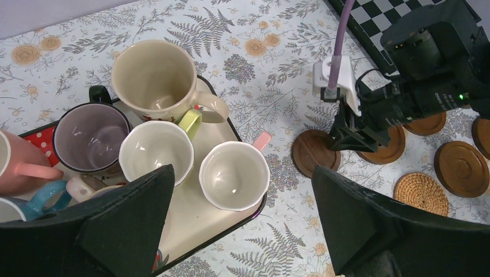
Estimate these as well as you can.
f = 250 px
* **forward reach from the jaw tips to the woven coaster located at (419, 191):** 0.14 m
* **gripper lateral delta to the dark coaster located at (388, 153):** Right 0.26 m
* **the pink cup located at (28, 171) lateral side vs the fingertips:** Left
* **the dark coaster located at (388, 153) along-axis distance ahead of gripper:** 0.19 m
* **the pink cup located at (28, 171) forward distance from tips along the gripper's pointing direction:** 0.07 m
